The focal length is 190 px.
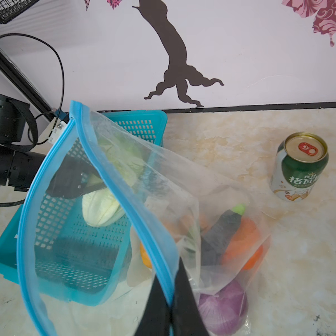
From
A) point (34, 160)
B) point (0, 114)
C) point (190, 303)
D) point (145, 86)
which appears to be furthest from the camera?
point (145, 86)

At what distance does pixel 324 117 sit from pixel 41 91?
907mm

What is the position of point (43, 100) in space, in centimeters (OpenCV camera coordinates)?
(-49.7, -25.6, 75.2)

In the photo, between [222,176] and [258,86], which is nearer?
[222,176]

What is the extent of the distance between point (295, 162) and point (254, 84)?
0.975ft

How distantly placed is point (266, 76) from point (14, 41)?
74.9cm

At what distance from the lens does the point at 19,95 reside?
2.295 ft

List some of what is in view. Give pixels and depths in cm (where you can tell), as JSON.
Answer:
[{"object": "purple onion", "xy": [223, 311]}, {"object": "clear zip-top bag", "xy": [159, 174]}, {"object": "green-white drink can", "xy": [298, 168], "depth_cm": 26.9}, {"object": "orange pumpkin", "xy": [244, 244]}]

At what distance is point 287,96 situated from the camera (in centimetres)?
48.1

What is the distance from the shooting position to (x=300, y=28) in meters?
0.38

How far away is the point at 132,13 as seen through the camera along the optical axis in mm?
436

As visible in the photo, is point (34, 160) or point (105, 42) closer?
point (34, 160)

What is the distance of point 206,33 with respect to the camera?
429mm

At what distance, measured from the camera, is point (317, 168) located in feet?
0.86

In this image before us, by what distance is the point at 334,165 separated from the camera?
1.167 ft

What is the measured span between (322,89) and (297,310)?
1.470 feet

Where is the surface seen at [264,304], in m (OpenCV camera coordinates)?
(0.142, 0.187, 0.283)

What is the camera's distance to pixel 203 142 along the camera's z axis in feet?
1.56
